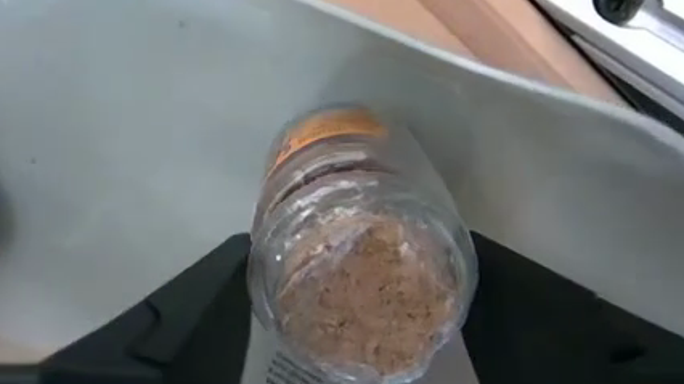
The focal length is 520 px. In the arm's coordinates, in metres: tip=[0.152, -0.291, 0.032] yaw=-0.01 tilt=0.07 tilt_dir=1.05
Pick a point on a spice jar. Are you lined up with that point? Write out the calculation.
Spice jar: pixel (360, 269)
Spot straight below the gripper: (354, 252)
Error right in the image ≈ -0.003 m
Error up in the image ≈ 0.010 m (as if seen from straight overhead; perspective puts the point's pixel below the landing spot)
Image right, in the arm's axes = (cos(yaw), sin(yaw)) = (cos(-0.01), sin(-0.01)) = (1.000, -0.010)
Image up, in the arm's axes = (-sin(yaw), cos(yaw)) = (0.010, 1.000)
Move = error right * image right + error up * image up = -0.003 * (1.000, -0.010) + 0.010 * (0.010, 1.000) = (-0.003, 0.010) m
New position = tip + move = (0.152, -0.291) + (-0.003, 0.010) = (0.149, -0.281) m
Length of the move = sqrt((-0.003)^2 + 0.010^2) = 0.010 m
Lined up (within 0.02 m)? 0.010 < 0.02, so yes
